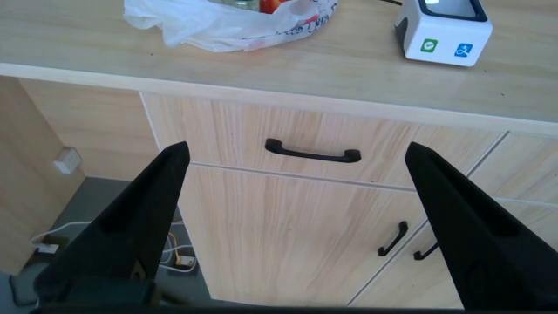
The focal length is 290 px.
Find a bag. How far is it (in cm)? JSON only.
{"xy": [220, 27], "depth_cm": 33.1}
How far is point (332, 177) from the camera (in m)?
0.416
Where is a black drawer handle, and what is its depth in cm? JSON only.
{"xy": [382, 251], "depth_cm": 56.1}
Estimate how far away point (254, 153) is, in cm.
39.3
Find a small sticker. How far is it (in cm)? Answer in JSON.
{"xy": [431, 43], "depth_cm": 36.8}
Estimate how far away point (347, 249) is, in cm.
58.6
